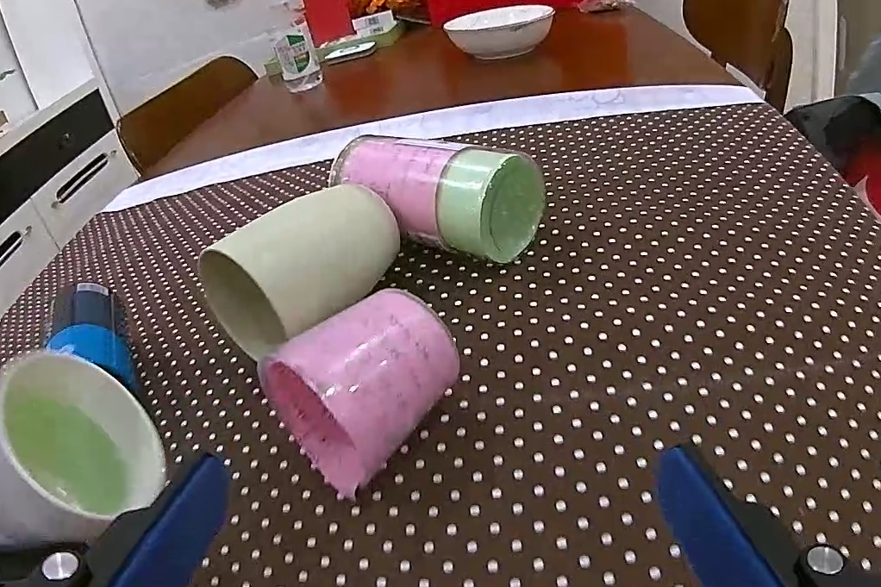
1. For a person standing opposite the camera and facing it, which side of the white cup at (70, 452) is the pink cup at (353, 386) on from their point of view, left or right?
left
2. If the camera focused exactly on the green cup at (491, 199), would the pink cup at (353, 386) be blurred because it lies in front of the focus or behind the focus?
in front of the focus
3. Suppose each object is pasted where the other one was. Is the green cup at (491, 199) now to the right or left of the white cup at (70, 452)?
left
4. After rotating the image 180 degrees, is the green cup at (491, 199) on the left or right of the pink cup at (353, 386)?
left
